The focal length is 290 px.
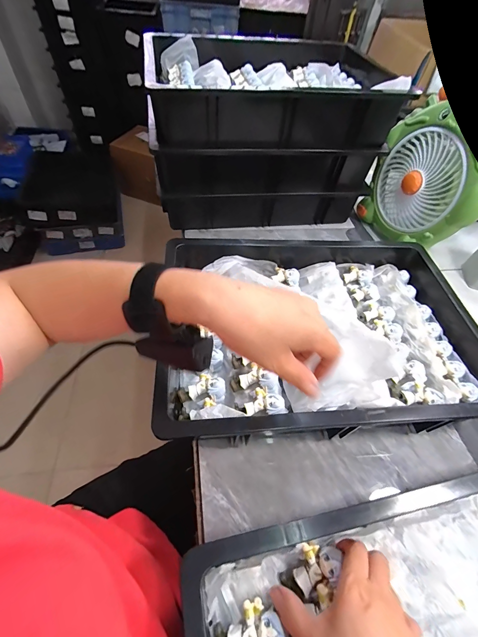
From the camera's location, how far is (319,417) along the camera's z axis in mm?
315

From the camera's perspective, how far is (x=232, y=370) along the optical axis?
410 millimetres

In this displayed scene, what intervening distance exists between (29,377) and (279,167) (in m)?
1.140

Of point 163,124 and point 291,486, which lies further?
point 163,124

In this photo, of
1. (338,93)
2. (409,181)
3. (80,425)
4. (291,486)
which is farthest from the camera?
(80,425)

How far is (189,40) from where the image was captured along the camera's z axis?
56.8cm

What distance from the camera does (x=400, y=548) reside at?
0.302 metres

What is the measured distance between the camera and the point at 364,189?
615 millimetres

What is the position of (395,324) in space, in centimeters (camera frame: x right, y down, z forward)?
(23.8, 0.9, 44.9)

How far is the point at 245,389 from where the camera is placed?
392 mm

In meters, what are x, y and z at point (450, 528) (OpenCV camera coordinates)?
(0.229, 0.228, 0.320)

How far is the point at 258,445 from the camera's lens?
0.379 meters

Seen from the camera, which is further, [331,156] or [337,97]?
[331,156]

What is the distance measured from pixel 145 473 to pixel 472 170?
2.411 ft

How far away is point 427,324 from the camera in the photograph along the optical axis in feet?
1.486

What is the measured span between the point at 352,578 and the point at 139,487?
38.6 centimetres

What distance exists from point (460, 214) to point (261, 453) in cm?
50.5

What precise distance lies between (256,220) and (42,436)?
1254 millimetres

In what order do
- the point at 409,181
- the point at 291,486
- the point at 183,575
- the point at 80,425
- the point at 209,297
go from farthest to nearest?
1. the point at 80,425
2. the point at 409,181
3. the point at 291,486
4. the point at 183,575
5. the point at 209,297

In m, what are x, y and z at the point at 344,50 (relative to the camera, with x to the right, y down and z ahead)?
(0.215, -0.548, 0.603)

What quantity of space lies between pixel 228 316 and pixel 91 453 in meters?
1.339

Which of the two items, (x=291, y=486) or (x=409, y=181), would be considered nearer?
(x=291, y=486)

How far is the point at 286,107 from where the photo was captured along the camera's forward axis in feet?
1.448
